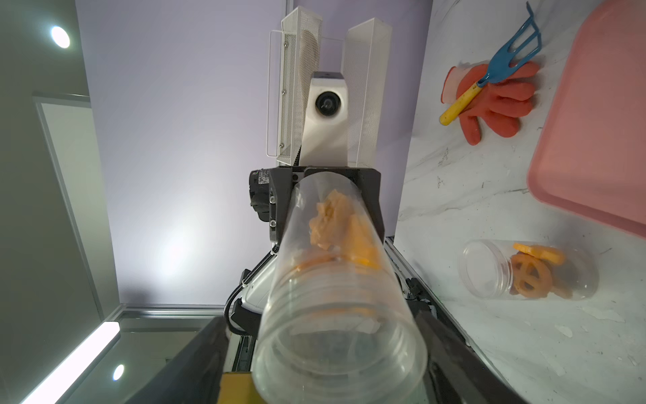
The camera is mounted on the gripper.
The distance from the fingertips to the translucent lid at (483,265) is 10.1 inches.
The distance from the fingertips to the orange glove at (501,103) is 17.4 inches.
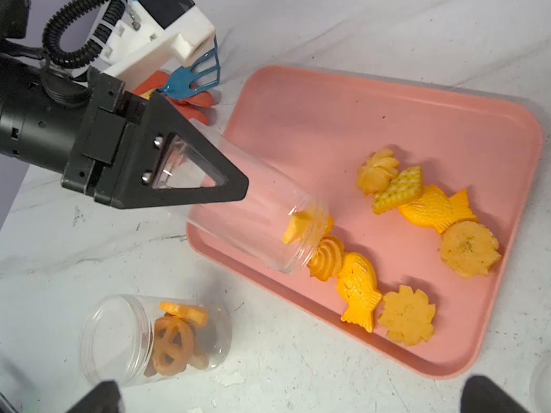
The distance from the fingertips to the pink tray at (475,140) is 11.2 inches.
